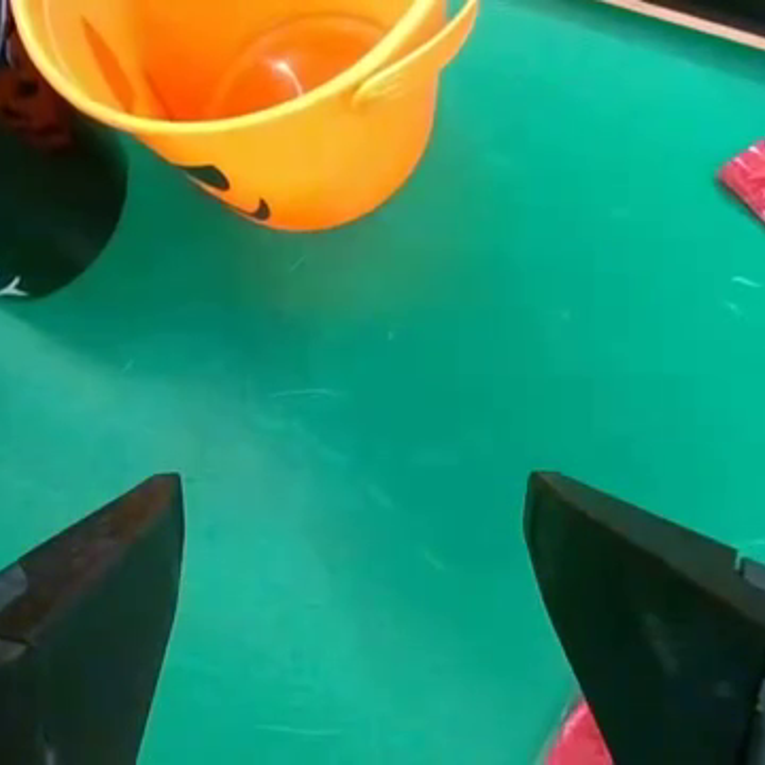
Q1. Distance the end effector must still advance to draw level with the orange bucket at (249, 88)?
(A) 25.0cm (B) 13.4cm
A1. (A) 25.0cm

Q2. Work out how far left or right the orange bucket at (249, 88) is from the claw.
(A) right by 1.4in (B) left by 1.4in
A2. (B) left by 1.4in

